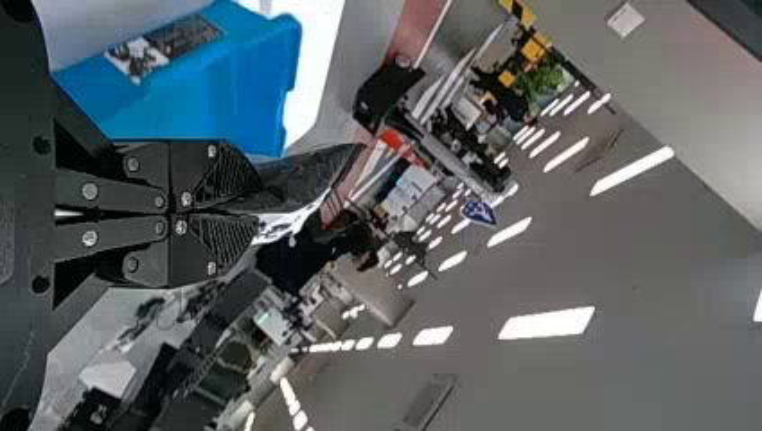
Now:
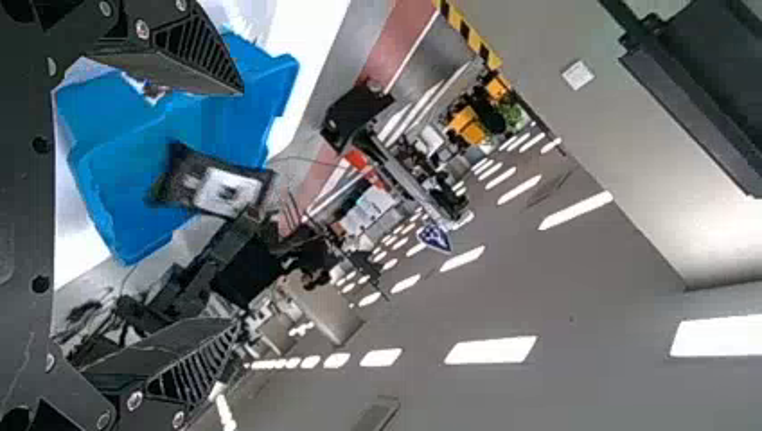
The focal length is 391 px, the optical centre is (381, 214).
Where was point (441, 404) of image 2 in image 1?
[498, 380]
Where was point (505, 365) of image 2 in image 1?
[563, 338]
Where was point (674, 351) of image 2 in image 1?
[757, 315]
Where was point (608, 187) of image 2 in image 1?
[667, 142]
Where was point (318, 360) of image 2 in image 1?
[372, 340]
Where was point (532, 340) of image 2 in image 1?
[590, 311]
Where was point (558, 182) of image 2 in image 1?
[608, 142]
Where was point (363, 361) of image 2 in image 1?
[416, 340]
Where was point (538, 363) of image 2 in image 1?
[599, 334]
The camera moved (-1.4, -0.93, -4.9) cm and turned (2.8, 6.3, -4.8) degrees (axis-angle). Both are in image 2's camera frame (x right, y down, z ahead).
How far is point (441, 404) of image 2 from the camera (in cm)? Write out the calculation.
Same point in image 1: (498, 380)
Lens distortion: small
Without the rotation = (498, 380) rotated by (-2.8, -6.3, 4.8) degrees = (440, 406)
Disparity in y = 406 − 404 = 2 px, too small to triangulate
Depth by eye ≈ 349.0 cm
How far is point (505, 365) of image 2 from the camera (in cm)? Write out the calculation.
Same point in image 1: (563, 338)
Lens distortion: small
Without the rotation = (563, 338) rotated by (-2.8, -6.3, 4.8) degrees = (504, 366)
Disparity in x = 504 − 505 = -1 px, too small to triangulate
Depth by eye ≈ 330.5 cm
